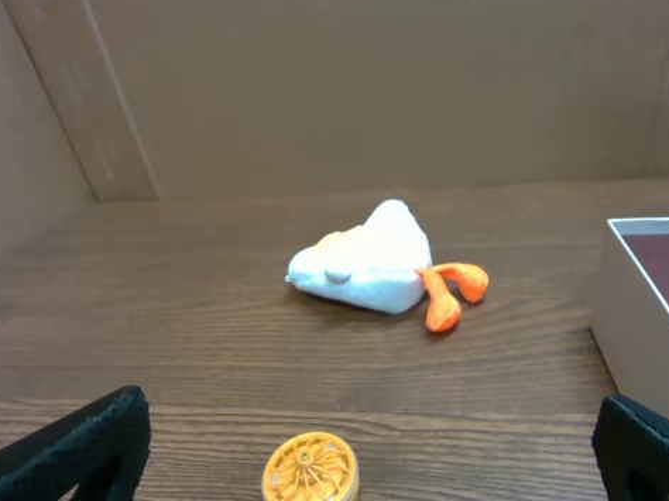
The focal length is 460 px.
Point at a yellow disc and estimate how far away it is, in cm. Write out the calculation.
Position in the image: (312, 466)
Edges: (267, 466), (356, 466)
Span in the image = 356 − 267 = 89 px
Actual span ≈ 4.9 cm
Distance from the camera = focal length × actual span / span in the image = 460 × 4.9 / 89 = 25.3 cm
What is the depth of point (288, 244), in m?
0.514
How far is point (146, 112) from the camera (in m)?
0.607
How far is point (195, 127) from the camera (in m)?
0.610
